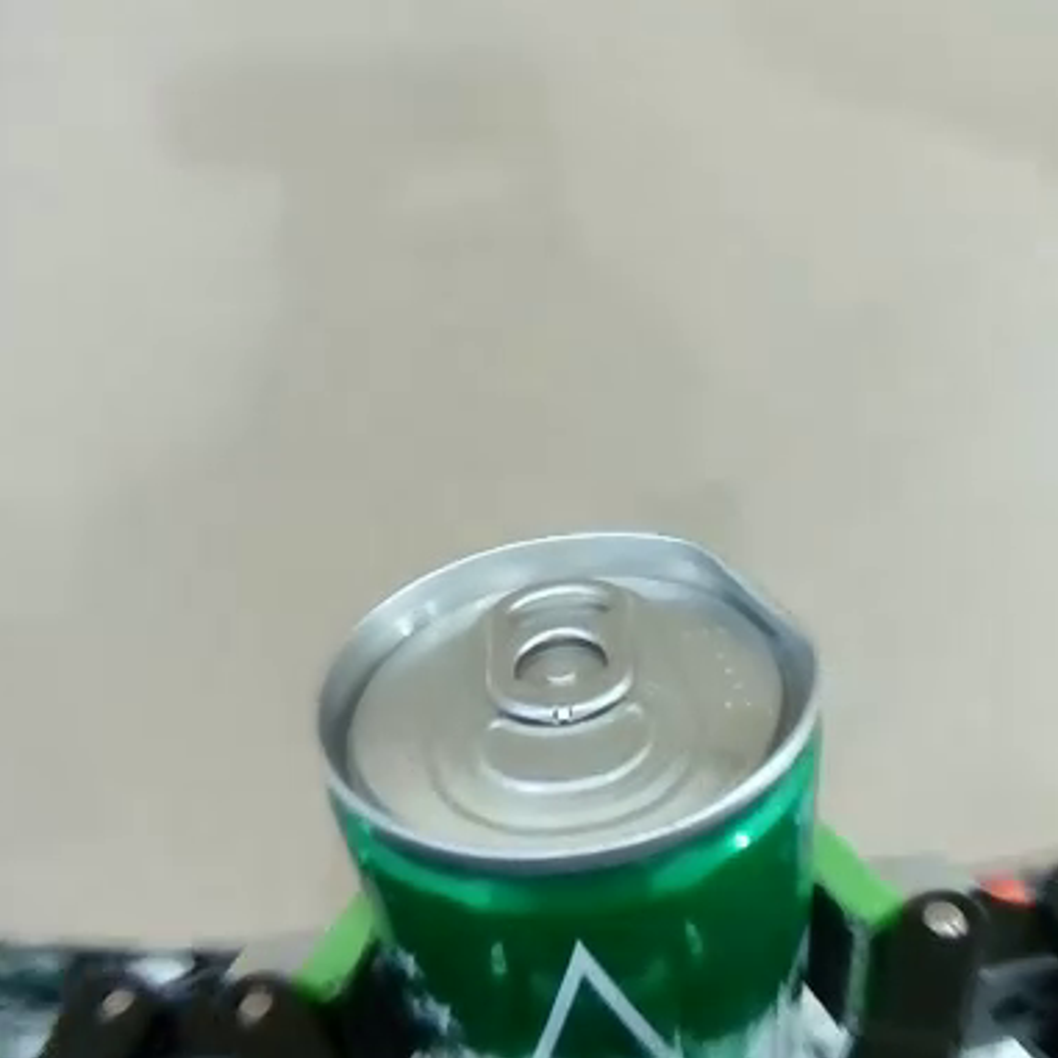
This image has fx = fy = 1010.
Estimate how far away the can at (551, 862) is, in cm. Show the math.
Physical span ≈ 5.0 cm
Edges: (367, 888), (813, 826)
Span in pixels = √((813 - 367)² + (888 - 826)²) = 450 px
Depth = focal length · physical span / span in pixels = 1010 · 5.0 / 450 = 11.2 cm
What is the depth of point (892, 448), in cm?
26.2
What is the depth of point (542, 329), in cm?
22.7
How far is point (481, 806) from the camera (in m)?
0.102
